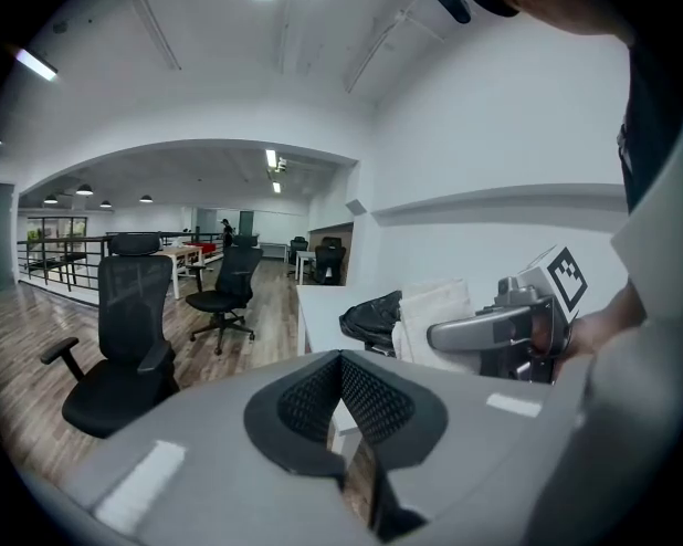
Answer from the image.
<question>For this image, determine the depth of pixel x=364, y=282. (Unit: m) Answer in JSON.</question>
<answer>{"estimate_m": 2.072}</answer>
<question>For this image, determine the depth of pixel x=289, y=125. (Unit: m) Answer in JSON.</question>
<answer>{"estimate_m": 1.511}</answer>
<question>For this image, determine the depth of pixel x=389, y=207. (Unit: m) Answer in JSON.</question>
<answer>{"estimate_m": 1.564}</answer>
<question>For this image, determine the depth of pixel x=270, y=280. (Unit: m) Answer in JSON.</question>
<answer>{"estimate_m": 3.874}</answer>
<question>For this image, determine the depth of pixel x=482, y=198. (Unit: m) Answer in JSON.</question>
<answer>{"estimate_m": 0.818}</answer>
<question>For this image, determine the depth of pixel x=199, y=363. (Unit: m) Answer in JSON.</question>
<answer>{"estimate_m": 1.067}</answer>
